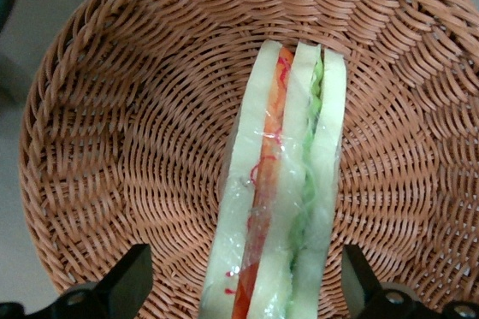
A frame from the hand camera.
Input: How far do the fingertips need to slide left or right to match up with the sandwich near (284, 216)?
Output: Right 1.6 cm
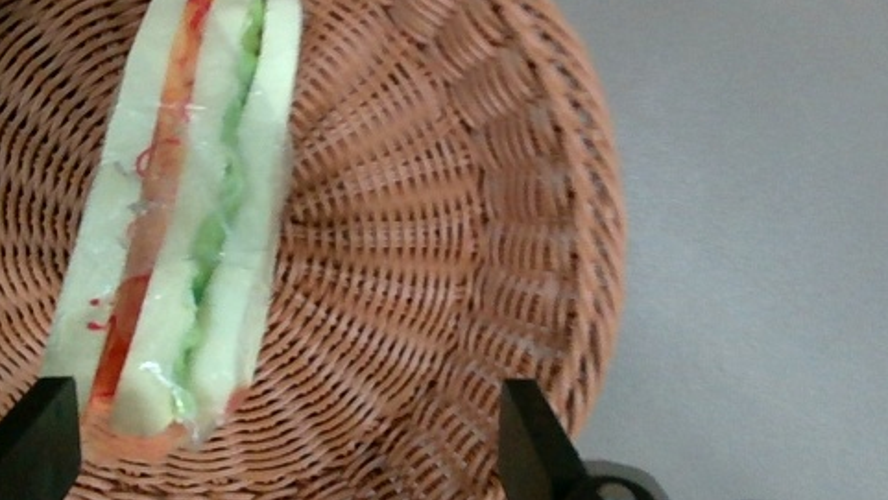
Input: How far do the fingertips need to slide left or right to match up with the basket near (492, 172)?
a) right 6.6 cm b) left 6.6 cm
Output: a
